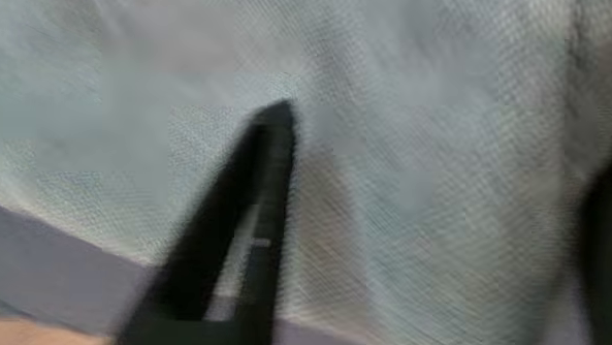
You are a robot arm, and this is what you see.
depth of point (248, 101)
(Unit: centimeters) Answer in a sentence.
Along the camera's viewing axis, point (248, 101) is 14.1 centimeters out.

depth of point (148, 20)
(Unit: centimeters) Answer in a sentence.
Along the camera's viewing axis, point (148, 20) is 15.2 centimeters out.

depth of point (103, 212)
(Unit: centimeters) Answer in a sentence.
Along the camera's viewing axis, point (103, 212) is 16.7 centimeters out.

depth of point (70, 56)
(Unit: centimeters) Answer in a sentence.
Along the camera's viewing axis, point (70, 56) is 17.5 centimeters out.

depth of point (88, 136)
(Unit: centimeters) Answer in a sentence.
Along the camera's viewing axis, point (88, 136) is 17.2 centimeters out.

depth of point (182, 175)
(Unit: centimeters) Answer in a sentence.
Along the camera's viewing axis, point (182, 175) is 15.4 centimeters out.

